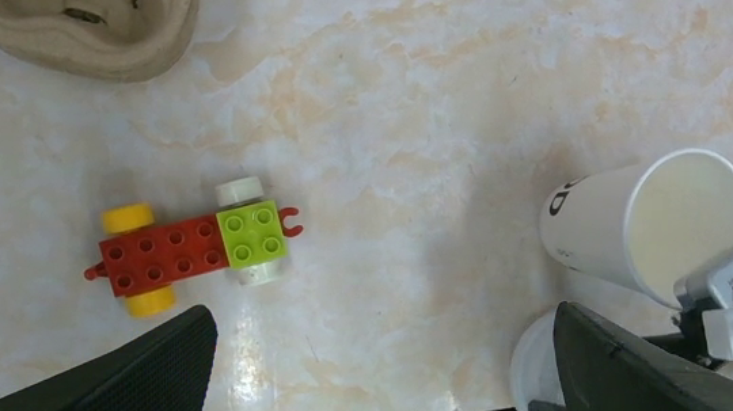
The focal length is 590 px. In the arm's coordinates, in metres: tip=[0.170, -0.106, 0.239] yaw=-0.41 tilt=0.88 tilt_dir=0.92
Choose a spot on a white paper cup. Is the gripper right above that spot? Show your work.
White paper cup: at (635, 221)
Where the gripper would land: (283, 265)
Gap right in the image ≈ 0.176 m
Gap up in the image ≈ 0.027 m
Image right, in the arm's axes = (cos(yaw), sin(yaw)) = (cos(-0.41), sin(-0.41)) = (0.917, -0.399)
Image up, in the arm's axes = (-sin(yaw), cos(yaw)) = (0.399, 0.917)
Move = gap right · image right + gap up · image up = 0.176 · (0.917, -0.399) + 0.027 · (0.399, 0.917) = (0.172, -0.045) m
Goal = tip + move = (0.170, -0.106) + (0.172, -0.045) = (0.342, -0.151) m
Distance to move = √(0.172² + (-0.045)²) = 0.178 m
Lined up (within 0.02 m)? 0.178 ≥ 0.02, so no
